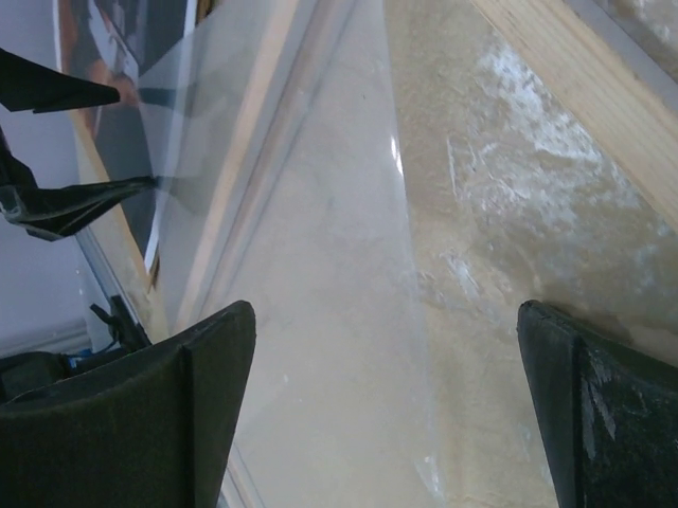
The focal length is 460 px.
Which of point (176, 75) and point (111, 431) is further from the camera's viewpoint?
point (176, 75)

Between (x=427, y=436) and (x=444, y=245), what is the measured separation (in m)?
0.09

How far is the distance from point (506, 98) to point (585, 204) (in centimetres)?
4.0

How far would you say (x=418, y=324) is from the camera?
0.617ft

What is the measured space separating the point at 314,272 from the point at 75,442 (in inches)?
6.99

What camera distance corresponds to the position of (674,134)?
3.97 inches

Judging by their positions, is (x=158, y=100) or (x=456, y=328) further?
(x=158, y=100)

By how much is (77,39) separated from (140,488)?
0.52 meters

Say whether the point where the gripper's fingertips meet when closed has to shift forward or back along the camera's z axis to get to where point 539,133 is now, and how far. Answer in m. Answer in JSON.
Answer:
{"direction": "back", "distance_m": 0.020}

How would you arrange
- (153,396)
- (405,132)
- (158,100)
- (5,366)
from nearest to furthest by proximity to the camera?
1. (153,396)
2. (405,132)
3. (158,100)
4. (5,366)

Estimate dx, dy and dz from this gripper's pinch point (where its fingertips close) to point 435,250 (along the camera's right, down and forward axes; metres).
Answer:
(0.021, -0.019, 0.023)

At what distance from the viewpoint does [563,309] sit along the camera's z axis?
13.4cm

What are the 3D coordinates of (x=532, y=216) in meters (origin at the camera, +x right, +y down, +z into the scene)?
(0.060, -0.012, 0.136)

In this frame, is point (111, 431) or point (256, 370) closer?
point (111, 431)

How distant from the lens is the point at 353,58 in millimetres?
183

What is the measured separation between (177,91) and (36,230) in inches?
5.36

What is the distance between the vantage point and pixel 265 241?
0.28m

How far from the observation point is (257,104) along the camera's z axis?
24.8 cm

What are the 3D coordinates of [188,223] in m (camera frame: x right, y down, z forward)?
(-0.114, -0.023, 0.368)

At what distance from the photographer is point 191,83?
0.30 m

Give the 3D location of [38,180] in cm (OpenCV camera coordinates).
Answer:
(-40.8, -10.0, 67.7)

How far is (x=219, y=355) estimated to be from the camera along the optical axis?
0.395 feet

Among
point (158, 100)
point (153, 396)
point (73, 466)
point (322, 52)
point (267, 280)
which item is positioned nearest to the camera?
point (73, 466)

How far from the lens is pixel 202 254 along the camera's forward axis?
1.180 feet

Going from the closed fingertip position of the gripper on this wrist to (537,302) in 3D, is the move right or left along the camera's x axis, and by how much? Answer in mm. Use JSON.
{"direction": "right", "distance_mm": 44}

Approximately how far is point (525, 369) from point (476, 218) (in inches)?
2.06

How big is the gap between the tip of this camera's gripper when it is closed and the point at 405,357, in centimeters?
6.0
